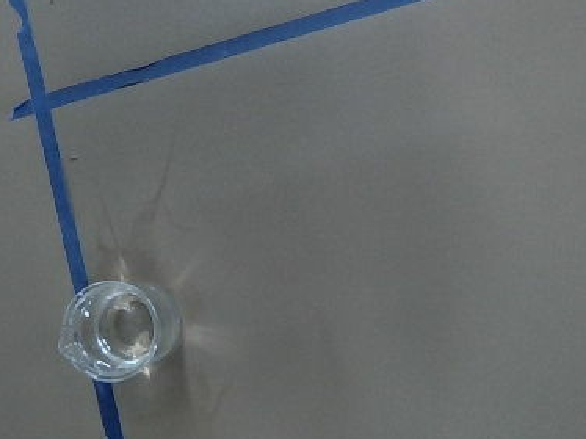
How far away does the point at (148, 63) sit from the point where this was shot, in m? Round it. 0.42 meters.
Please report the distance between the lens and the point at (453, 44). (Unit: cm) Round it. 41 centimeters.
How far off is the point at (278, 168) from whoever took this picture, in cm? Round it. 41 centimeters.
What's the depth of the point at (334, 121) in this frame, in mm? 407 millimeters.
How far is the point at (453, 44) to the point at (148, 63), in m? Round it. 0.17 meters.
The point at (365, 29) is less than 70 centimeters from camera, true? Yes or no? Yes.
